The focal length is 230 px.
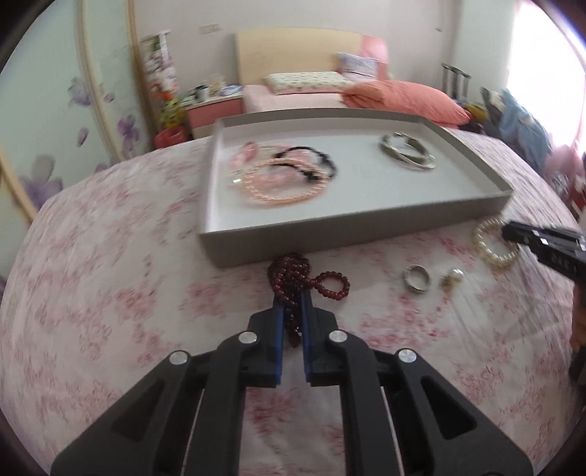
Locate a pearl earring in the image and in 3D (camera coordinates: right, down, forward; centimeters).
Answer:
[453, 276], at (11.6, 2.7, 13.0)

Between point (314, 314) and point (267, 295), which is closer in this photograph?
point (314, 314)

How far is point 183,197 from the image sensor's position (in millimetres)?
202

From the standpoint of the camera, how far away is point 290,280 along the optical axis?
5.16 inches

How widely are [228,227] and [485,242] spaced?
0.238m

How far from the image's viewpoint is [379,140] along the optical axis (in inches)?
10.74

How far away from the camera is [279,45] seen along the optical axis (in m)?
1.420

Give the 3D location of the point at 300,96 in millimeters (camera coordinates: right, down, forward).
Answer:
(60, -1003, 1363)

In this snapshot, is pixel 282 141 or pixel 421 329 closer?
pixel 421 329

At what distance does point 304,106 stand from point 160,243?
136.1cm

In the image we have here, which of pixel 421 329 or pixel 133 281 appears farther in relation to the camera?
pixel 133 281

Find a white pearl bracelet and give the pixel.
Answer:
(494, 245)

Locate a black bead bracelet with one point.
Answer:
(311, 161)

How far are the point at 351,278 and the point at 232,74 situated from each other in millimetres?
2145

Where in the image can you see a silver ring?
(416,279)

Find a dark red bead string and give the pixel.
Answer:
(304, 282)

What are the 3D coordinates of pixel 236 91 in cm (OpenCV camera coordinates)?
(-45.1, -120.6, 151.4)

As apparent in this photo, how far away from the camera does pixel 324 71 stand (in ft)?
5.522

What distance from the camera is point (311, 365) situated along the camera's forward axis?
0.063 metres

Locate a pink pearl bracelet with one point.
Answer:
[278,183]

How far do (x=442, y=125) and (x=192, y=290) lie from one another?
1487 mm

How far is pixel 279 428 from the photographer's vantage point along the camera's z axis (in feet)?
0.278

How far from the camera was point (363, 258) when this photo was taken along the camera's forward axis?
6.05 inches
